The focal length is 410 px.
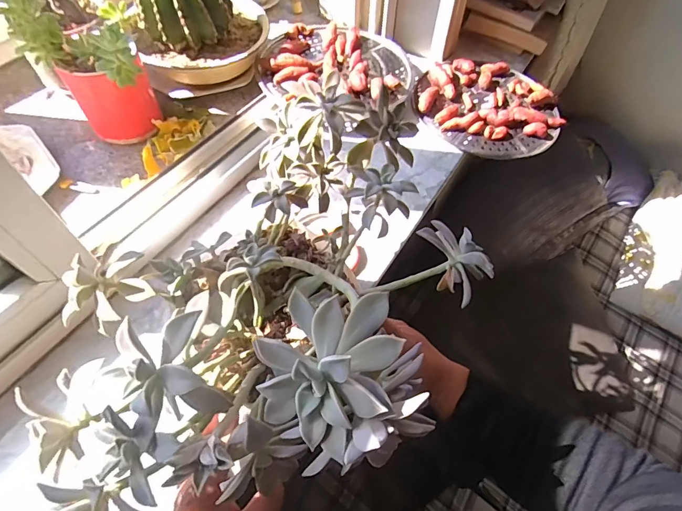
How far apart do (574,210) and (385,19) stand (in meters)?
0.66

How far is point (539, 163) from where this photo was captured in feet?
3.07

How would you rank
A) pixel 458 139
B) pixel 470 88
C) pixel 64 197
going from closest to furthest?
pixel 64 197
pixel 458 139
pixel 470 88

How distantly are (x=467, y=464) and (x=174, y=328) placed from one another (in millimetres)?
303

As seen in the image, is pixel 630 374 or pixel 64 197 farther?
pixel 630 374

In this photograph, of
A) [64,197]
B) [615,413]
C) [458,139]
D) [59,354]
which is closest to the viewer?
[59,354]

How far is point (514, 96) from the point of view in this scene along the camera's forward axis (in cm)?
72.8

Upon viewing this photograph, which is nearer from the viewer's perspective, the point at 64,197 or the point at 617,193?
the point at 64,197

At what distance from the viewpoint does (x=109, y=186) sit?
0.61 m

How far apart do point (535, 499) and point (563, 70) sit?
0.93m

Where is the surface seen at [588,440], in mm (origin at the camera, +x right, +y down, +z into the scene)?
(230, 172, 356)

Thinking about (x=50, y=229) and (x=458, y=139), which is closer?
(x=50, y=229)

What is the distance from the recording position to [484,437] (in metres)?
0.39

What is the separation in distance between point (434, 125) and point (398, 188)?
1.225 ft

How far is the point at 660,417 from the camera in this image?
2.796ft

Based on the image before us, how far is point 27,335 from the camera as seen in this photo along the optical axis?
1.520ft

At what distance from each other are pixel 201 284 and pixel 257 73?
481mm

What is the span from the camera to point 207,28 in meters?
0.66

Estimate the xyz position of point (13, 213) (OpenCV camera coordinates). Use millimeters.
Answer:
(-279, -36, 378)

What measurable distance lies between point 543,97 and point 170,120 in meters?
0.64

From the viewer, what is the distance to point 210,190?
1.901ft

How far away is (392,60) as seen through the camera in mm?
741

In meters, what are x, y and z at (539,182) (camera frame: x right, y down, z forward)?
(0.484, -0.178, 0.945)
